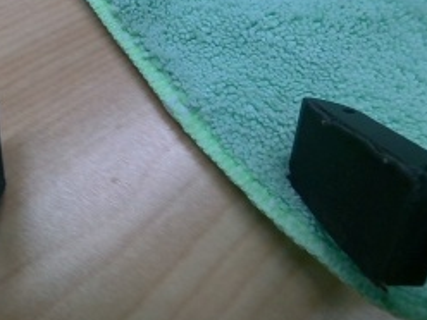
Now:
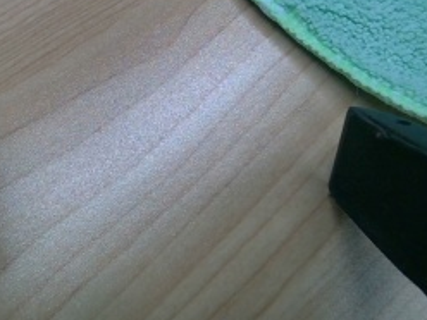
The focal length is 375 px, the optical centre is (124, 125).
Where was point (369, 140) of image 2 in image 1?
on the gripper
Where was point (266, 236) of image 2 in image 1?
out of view
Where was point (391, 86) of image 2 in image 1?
hidden
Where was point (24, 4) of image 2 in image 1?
out of view
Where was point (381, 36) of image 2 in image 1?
hidden
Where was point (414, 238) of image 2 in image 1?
on the gripper
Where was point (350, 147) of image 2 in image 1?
on the gripper
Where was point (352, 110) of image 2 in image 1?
on the gripper
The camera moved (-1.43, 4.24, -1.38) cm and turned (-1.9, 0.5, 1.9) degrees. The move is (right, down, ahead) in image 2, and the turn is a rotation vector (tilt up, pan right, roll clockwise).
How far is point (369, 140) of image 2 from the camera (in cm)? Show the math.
Match in image 1: it moves with the camera, so can't triangulate
Depth by eye ≈ 7.5 cm
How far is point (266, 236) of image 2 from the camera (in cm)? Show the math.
Match in image 1: out of view, so can't triangulate
Depth by eye ≈ 9.2 cm
